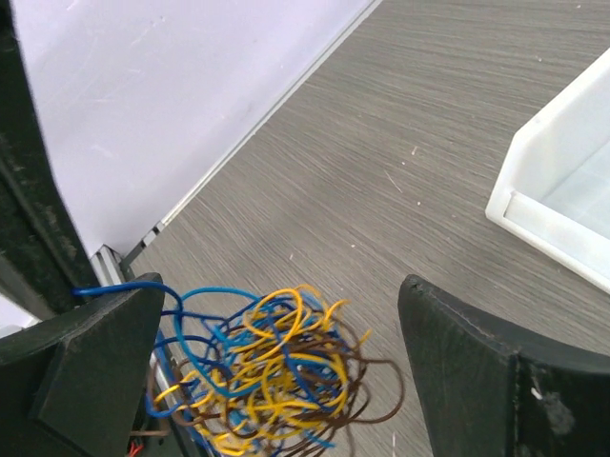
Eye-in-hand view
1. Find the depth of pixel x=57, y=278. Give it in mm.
It's roughly 111 mm from the lens.
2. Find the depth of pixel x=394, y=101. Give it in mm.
It's roughly 485 mm from the lens.
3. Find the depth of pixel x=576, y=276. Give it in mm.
It's roughly 295 mm from the lens.
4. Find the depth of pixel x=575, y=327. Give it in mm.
It's roughly 279 mm from the lens.
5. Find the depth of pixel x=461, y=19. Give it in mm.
It's roughly 501 mm from the lens.
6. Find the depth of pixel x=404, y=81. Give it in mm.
It's roughly 494 mm from the lens.
